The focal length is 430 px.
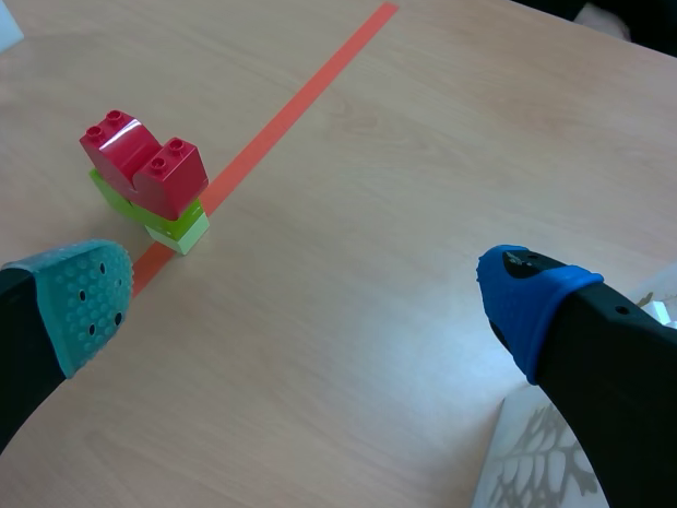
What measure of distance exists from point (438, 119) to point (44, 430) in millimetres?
403

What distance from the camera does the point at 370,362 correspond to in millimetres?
298

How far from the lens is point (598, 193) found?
38.3 cm

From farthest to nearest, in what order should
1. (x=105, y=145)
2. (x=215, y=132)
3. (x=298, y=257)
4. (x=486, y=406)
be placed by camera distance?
(x=215, y=132)
(x=298, y=257)
(x=486, y=406)
(x=105, y=145)

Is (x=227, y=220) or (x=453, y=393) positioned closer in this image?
(x=453, y=393)

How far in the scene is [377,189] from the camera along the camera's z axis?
0.374m

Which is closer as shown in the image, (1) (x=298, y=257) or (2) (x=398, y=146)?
(1) (x=298, y=257)

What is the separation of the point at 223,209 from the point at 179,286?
75 millimetres

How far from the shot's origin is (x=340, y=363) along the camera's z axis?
0.297 metres

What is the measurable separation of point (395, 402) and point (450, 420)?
3.7cm

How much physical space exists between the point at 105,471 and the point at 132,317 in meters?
0.098

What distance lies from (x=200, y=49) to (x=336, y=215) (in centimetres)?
25.7

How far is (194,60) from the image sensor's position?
0.445 metres

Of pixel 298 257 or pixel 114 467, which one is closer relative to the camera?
pixel 114 467

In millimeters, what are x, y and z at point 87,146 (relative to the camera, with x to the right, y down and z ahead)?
(-150, -64, 255)

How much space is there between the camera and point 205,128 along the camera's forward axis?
0.398m

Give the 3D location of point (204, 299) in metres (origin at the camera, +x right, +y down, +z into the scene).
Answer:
(-0.098, 0.034, 0.314)

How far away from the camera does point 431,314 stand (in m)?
0.318

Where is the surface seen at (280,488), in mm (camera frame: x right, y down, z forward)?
(-35, 141, 257)

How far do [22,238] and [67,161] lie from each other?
8.0 centimetres

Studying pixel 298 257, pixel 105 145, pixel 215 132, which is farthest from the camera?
pixel 215 132

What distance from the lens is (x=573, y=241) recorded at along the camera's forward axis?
0.356 m

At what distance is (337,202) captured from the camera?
14.35 inches
